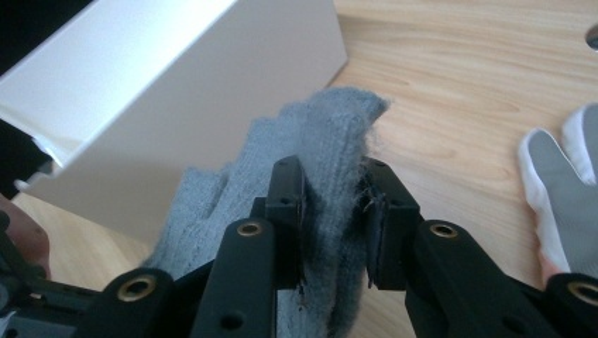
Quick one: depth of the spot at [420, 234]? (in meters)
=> 0.069m from the camera.
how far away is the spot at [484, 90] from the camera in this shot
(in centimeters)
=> Maybe 27.7cm.
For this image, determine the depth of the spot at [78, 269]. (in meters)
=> Somewhere near 0.323m.
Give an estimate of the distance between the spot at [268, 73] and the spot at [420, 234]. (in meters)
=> I get 0.229m.
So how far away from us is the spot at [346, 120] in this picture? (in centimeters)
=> I'd say 9.5cm.
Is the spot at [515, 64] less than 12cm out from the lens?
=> no
